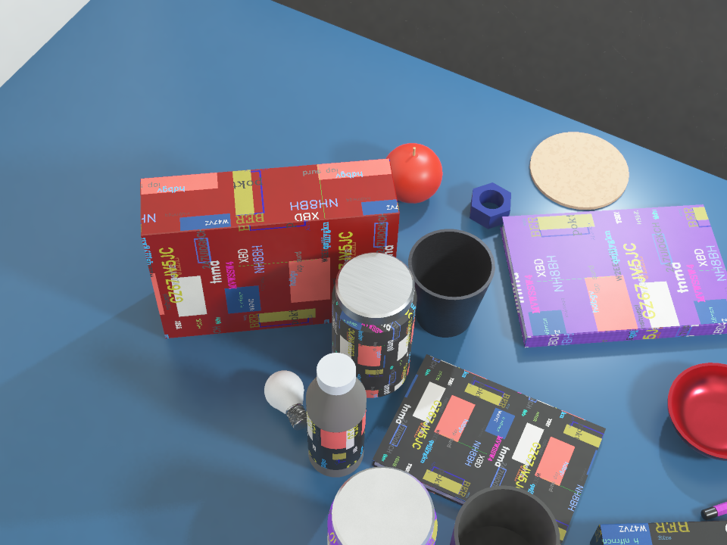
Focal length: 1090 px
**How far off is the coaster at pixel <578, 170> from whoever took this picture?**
1133mm

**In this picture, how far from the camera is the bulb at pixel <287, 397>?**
945mm

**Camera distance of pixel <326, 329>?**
1020mm

